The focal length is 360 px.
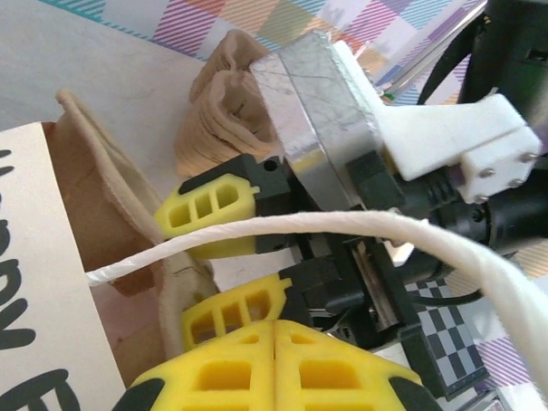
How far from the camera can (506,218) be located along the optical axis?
158 mm

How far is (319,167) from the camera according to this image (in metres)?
0.088

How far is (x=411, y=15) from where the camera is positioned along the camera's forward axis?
0.768 metres

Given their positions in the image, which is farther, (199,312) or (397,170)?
(199,312)

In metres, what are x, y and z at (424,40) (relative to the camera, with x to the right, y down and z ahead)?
(0.360, -0.396, 0.846)

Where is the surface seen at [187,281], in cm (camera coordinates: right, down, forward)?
(-3.5, 3.1, 14.2)

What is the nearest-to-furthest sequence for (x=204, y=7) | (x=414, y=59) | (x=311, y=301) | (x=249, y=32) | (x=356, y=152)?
(x=356, y=152)
(x=311, y=301)
(x=204, y=7)
(x=249, y=32)
(x=414, y=59)

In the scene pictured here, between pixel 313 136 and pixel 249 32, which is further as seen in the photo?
pixel 249 32

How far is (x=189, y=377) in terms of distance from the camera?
6.4cm

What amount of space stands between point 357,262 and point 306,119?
68 mm

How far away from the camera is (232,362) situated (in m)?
0.070

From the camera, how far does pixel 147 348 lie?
0.395 ft

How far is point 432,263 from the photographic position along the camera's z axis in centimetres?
15.5

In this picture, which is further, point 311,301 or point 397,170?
point 311,301

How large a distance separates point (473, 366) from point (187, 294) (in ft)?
2.298

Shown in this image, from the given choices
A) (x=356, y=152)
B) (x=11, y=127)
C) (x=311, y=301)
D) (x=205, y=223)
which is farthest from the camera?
(x=11, y=127)

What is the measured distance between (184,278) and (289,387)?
8.9cm

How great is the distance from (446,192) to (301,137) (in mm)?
41

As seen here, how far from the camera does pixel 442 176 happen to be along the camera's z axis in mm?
90

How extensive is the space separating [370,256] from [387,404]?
81mm

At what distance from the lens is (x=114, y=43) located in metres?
0.557

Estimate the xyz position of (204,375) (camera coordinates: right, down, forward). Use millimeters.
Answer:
(-14, 33, 70)

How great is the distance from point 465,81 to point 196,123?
0.329 m
